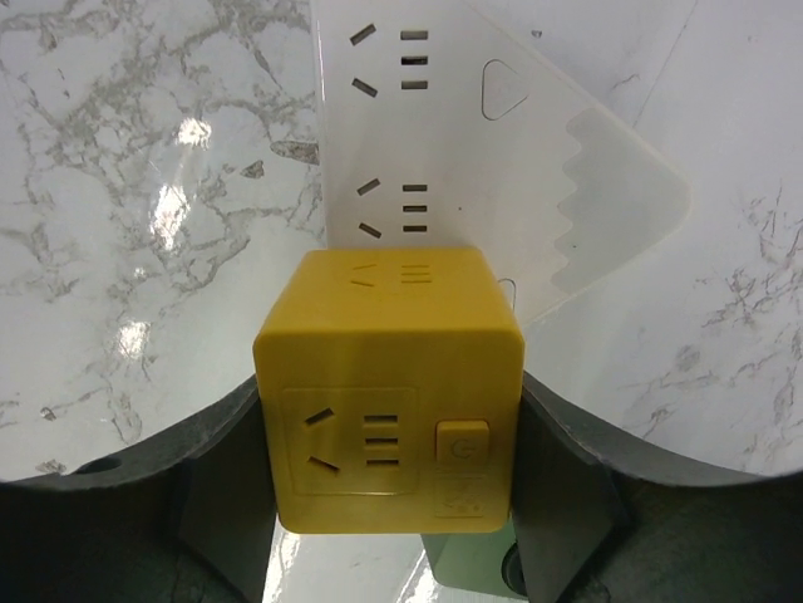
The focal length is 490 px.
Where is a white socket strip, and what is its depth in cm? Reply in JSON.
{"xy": [458, 141], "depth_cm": 14.8}
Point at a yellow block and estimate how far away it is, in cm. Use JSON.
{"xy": [389, 351], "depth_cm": 10.6}
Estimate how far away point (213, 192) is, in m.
0.178
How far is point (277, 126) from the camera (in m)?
0.175
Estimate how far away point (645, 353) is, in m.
0.226
